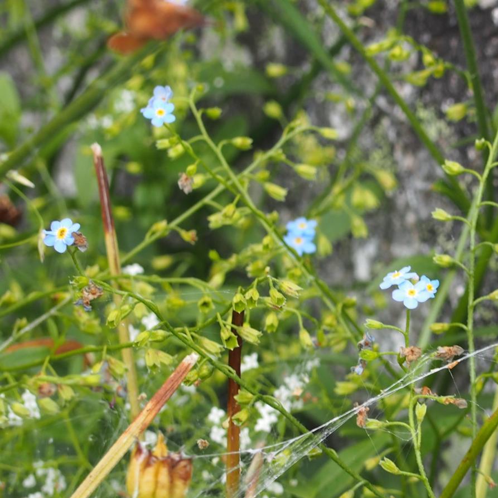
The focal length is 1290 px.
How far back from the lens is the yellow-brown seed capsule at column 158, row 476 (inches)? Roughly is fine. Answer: 8 inches
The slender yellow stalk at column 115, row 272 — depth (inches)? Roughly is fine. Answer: 10 inches
